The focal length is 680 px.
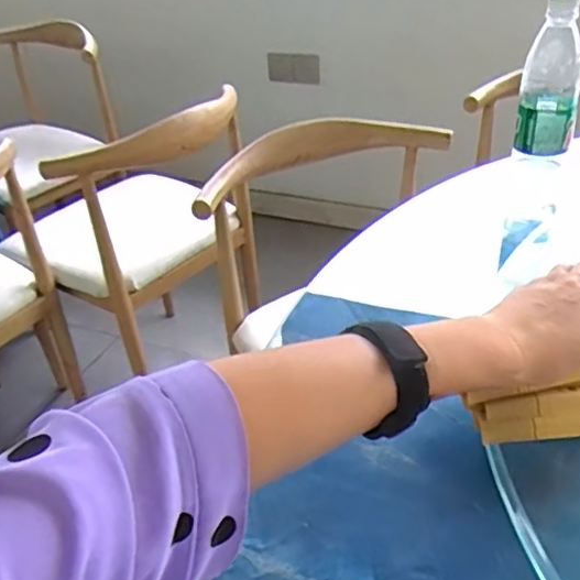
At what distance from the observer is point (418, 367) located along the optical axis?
0.365m

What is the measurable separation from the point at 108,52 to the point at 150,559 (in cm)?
191.1

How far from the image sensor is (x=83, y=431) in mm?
265

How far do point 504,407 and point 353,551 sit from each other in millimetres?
145

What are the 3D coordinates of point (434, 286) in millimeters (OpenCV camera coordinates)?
(181, -4, 850)

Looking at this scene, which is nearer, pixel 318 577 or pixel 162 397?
pixel 162 397

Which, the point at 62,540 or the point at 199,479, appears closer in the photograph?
the point at 62,540

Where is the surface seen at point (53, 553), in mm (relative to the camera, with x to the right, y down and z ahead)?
(-80, 89, 226)

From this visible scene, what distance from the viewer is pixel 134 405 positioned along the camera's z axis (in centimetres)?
28.5

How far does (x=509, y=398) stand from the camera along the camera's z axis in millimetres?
472

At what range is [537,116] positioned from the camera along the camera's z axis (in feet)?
2.573

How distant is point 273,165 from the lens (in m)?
1.177

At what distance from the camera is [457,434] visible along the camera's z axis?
52.9cm

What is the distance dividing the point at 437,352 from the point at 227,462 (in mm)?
141

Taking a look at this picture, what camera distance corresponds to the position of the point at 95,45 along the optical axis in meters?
1.924

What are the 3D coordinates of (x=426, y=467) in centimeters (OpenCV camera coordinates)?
(10.4, 13.4, 50.4)

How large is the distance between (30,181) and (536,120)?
1.230m

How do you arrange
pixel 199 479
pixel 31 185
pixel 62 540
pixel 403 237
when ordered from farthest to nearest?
pixel 31 185 → pixel 403 237 → pixel 199 479 → pixel 62 540

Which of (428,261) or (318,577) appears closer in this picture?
(318,577)

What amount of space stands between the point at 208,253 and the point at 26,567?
1.225m

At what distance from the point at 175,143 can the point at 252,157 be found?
22.0 centimetres

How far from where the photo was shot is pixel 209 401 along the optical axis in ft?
0.986

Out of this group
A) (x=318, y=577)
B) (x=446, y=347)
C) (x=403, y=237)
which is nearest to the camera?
(x=446, y=347)
